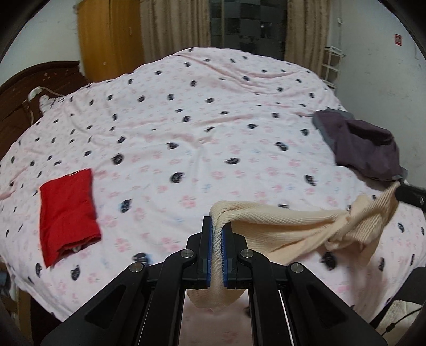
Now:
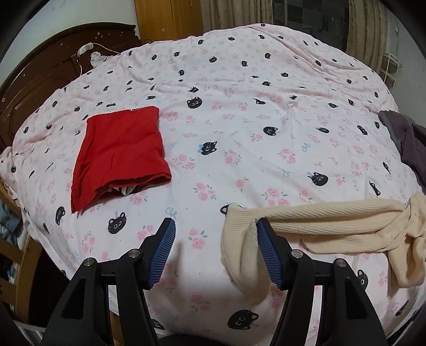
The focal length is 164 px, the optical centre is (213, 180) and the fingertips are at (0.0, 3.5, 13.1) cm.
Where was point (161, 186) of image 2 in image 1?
[96, 243]
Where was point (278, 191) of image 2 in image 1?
[171, 239]
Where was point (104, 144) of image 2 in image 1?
[55, 211]
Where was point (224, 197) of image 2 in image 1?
[135, 248]
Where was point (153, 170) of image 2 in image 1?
[88, 234]
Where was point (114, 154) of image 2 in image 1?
[62, 222]
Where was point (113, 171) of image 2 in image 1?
[63, 236]
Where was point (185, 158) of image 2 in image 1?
[110, 218]
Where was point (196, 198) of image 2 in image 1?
[117, 251]
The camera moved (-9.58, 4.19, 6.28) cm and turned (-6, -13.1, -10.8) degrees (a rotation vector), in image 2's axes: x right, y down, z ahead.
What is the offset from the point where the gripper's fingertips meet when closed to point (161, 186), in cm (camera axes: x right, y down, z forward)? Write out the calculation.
Same point in image 1: (96, 243)
Lens distortion: too large to triangulate
Depth ≈ 20.1 cm
Right of the camera ≈ -6.6 cm
Down from the camera ≈ 0.8 cm
From the fingertips = (right, down, depth) - fingertips = (-6.6, 0.8, 20.1) - (0.0, 3.5, 13.1) = (-6.6, -2.7, 7.0) cm
Between the fingers? no
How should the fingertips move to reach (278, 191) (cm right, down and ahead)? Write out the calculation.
Same point in image 1: (171, 239)
Lens distortion: too large to triangulate
Depth ≈ 18.0 cm
Right of the camera ≈ 7.6 cm
Down from the camera ≈ 1.3 cm
From the fingertips = (right, down, depth) - fingertips = (7.6, 1.3, 18.0) - (0.0, 3.5, 13.1) = (7.6, -2.2, 4.9) cm
Between the fingers? no
